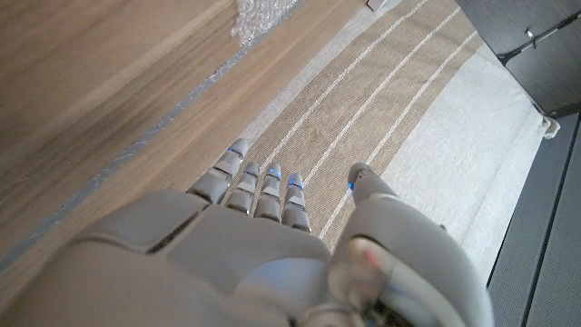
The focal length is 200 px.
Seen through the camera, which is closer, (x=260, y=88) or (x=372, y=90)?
(x=260, y=88)

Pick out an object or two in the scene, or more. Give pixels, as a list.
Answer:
- bubble wrap (259, 11)

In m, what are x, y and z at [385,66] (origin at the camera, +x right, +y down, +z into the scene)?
(0.307, -0.323, 0.679)

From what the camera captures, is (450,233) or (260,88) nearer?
(260,88)

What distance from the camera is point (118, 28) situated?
13.0 cm

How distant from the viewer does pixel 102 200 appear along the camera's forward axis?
0.236m

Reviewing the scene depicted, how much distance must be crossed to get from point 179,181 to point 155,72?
0.885ft

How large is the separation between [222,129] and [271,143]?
0.153m

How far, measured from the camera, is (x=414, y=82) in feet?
2.286

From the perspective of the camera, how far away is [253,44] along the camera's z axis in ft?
0.914

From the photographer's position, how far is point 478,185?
2.227 feet

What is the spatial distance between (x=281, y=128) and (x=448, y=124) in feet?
1.929

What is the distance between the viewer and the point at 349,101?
2.024ft

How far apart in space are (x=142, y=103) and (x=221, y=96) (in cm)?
13.2

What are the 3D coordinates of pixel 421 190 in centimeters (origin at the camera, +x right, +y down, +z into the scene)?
(39.1, 5.6, 61.9)

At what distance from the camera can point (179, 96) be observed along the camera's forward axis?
225mm

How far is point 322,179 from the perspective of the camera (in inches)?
21.58

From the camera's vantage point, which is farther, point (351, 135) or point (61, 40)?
point (351, 135)
